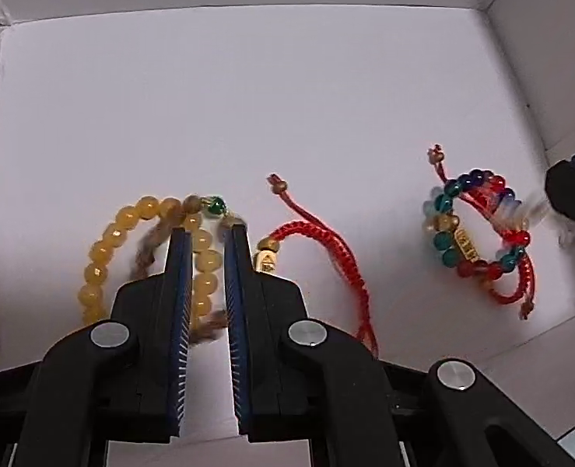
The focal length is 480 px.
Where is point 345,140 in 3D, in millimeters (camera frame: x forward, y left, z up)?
(247, -31, 48)

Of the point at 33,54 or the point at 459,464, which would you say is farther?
the point at 33,54

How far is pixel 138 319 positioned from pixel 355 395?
4.3 cm

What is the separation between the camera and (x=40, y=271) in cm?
19.3

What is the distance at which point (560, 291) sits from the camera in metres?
0.262

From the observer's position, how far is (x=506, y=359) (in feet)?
0.781

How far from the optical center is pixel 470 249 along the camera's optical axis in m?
0.247

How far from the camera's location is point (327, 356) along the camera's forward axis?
79mm

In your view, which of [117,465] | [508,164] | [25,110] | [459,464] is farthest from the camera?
[508,164]

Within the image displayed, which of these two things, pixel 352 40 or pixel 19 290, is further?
pixel 352 40

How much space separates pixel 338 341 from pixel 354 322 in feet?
0.483

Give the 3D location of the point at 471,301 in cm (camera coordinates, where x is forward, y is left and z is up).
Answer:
(24.5, -10.0, -4.0)

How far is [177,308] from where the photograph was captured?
91 mm

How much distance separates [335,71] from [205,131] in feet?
0.275

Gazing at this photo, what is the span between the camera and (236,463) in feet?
0.637

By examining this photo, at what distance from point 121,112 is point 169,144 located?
0.029m

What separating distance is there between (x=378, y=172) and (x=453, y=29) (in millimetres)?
128

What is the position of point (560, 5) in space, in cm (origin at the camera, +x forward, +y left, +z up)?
(23.8, -17.7, 12.7)

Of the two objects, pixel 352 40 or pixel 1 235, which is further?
pixel 352 40

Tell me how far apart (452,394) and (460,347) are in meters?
0.183

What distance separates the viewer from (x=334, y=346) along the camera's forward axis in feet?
0.266

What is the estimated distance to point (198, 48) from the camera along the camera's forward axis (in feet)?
0.781

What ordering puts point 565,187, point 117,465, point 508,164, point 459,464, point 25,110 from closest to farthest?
point 459,464 < point 565,187 < point 117,465 < point 25,110 < point 508,164
